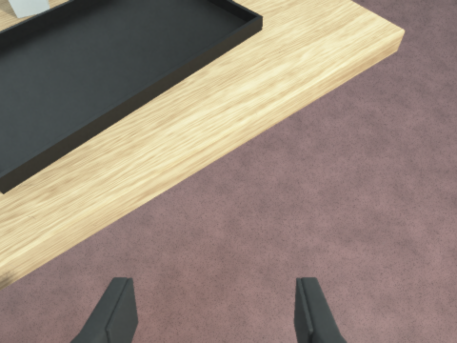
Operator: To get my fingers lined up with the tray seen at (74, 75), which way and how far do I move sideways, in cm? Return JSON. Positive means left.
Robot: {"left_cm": 15.5}
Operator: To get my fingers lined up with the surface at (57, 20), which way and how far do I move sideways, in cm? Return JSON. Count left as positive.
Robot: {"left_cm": 20.1}
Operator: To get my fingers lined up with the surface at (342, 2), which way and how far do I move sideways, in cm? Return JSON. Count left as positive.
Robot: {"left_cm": -13.3}
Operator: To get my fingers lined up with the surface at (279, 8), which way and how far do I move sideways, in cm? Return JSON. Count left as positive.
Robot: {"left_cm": -5.7}
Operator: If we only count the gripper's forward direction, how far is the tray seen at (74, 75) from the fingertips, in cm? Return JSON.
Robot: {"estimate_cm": 25.7}
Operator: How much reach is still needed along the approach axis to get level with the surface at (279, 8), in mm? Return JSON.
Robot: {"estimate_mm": 360}
